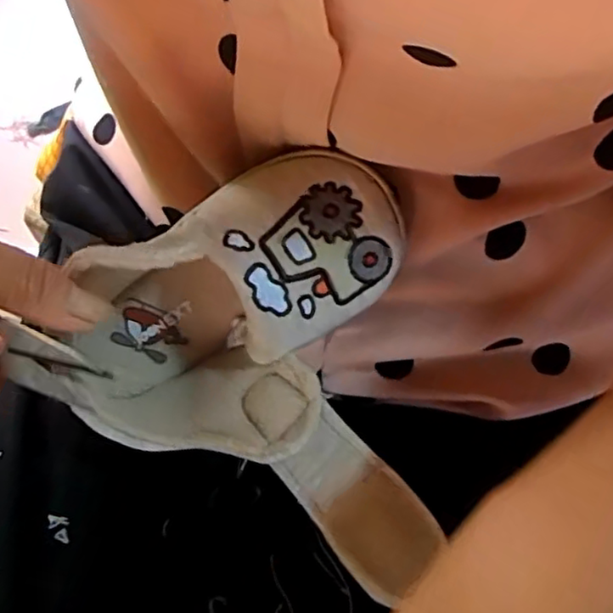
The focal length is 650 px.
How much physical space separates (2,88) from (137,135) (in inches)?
31.68

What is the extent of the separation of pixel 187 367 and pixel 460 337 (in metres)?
0.120

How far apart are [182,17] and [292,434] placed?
155 millimetres

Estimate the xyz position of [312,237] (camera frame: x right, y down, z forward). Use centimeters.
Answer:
(0.2, -2.6, 23.9)

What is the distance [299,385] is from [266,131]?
0.098 m

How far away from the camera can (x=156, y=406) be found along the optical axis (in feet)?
0.893

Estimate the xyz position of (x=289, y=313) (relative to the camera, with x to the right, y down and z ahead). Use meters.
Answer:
(-0.006, 0.003, 0.237)

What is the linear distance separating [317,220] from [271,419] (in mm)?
76

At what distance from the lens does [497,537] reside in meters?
0.156

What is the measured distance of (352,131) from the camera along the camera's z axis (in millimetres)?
234

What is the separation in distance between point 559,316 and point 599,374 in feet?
0.157

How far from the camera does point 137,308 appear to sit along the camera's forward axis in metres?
0.267

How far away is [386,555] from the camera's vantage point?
219 millimetres

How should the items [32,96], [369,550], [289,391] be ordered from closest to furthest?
[369,550] < [289,391] < [32,96]

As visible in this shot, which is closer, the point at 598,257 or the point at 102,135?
the point at 598,257

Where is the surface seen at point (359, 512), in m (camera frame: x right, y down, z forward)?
(0.018, 0.071, 0.227)

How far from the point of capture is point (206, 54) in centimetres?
23.7

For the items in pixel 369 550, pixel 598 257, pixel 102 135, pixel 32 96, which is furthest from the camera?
pixel 32 96

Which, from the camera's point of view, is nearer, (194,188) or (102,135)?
(194,188)

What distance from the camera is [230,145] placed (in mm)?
261

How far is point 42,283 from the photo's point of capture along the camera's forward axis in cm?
21.2

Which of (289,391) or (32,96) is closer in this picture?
(289,391)

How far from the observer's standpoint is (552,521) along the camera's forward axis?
15.0 centimetres
